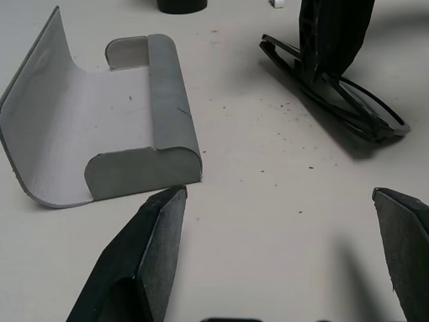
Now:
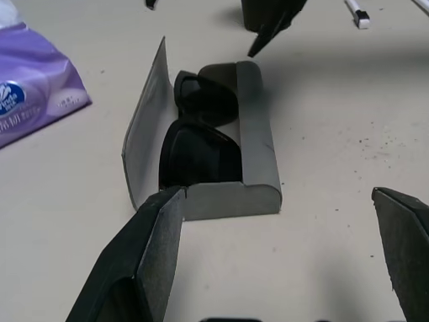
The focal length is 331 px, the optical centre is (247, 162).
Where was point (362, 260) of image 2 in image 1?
[291, 217]
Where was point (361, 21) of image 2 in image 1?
[276, 0]
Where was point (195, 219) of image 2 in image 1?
[106, 198]
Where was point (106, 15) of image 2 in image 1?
out of view
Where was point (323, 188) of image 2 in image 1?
[246, 152]
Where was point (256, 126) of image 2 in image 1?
[170, 92]
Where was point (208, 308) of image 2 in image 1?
hidden
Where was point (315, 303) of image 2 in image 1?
[245, 266]
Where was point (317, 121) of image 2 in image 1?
[237, 91]
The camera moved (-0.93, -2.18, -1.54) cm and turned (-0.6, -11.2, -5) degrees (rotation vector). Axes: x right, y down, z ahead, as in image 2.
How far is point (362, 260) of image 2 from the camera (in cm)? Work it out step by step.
In image 1: (291, 217)
Lens distortion: small
With the camera's turn undone = (291, 217) rotated by (0.6, 11.2, 5) degrees = (354, 223)
Parallax in y = 223 − 260 = -37 px
Pixels from centre = 223 − 162 = 61 px
Depth = (focal length × move down − pixels from centre × move ahead) / parallax = (331 × (-2.18) − 61 × (-1.54)) / (-37) = (-721.58 − (-93.94)) / (-37) = -627.64 / (-37) = 17.0 cm
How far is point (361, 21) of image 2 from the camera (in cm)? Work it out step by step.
In image 1: (276, 0)
Lens distortion: small
With the camera's turn undone = (276, 0) rotated by (0.6, 11.2, 5) degrees = (359, -5)
Parallax in y = -5 − 21 = -26 px
Pixels from centre = -5 − 162 = -167 px
Depth = (focal length × move down − pixels from centre × move ahead) / parallax = (331 × (-2.18) − (-167) × (-1.54)) / (-26) = (-721.58 − 257.18) / (-26) = -978.76 / (-26) = 37.6 cm
